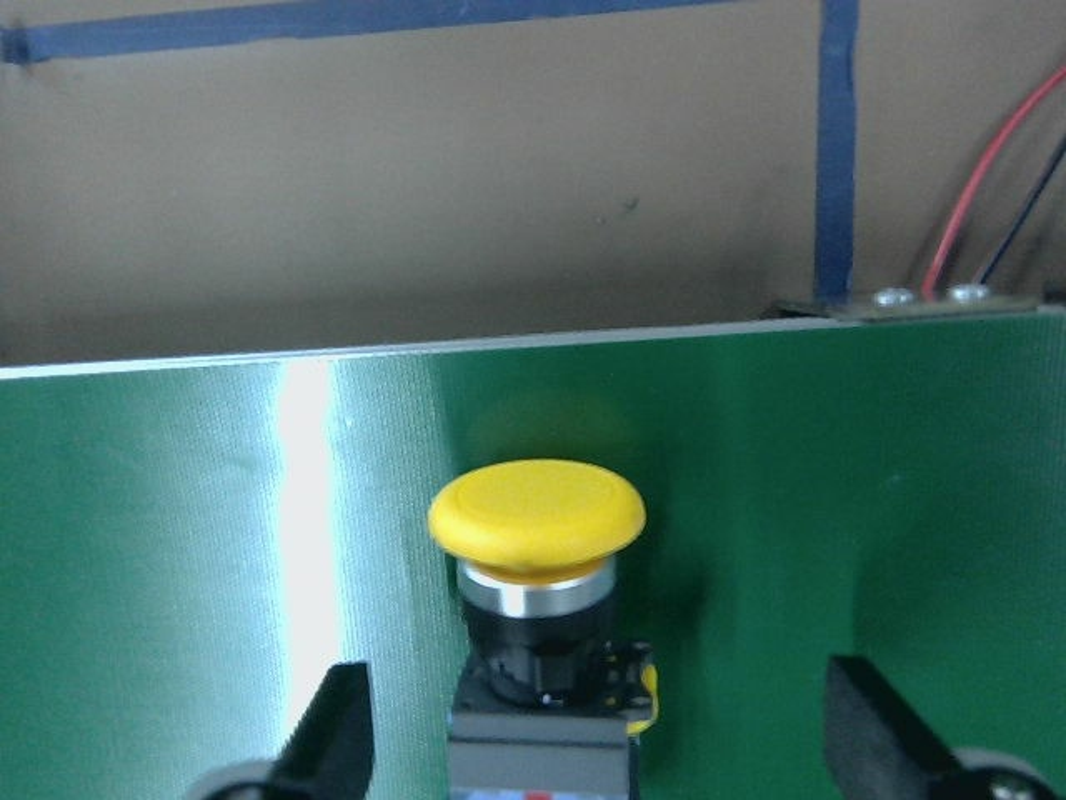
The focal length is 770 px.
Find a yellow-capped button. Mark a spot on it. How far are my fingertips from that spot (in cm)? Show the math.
Where the fingertips would meet: pixel (593, 679), depth ≈ 16.0 cm
Yellow-capped button: pixel (538, 517), depth ≈ 14.2 cm
Forward = object depth − fingertip depth = 14.2 − 16.0 = -1.8 cm
Right of the fingertips ≈ -1.1 cm
Down from the fingertips ≈ -3.6 cm
Distance = √(forward² + right² + down²) = √((-1.8)² + (-1.1)² + (-3.6)²) = 4.2 cm
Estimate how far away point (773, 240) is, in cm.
21.7
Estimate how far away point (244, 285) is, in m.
0.23
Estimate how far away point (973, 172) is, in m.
0.21
